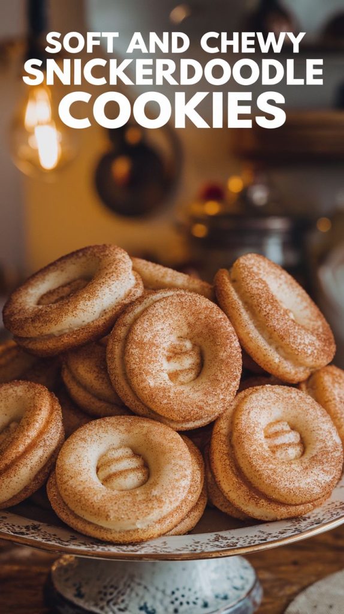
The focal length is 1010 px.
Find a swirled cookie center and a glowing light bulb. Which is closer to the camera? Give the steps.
Swirled cookie center: at (122, 469), depth ≈ 49.4 cm
Glowing light bulb: at (40, 135), depth ≈ 114.7 cm
Compare the depths: 49.4 < 114.7
Closer: swirled cookie center
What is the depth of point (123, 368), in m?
0.517
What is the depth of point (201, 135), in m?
1.577
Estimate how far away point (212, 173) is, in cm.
158.7
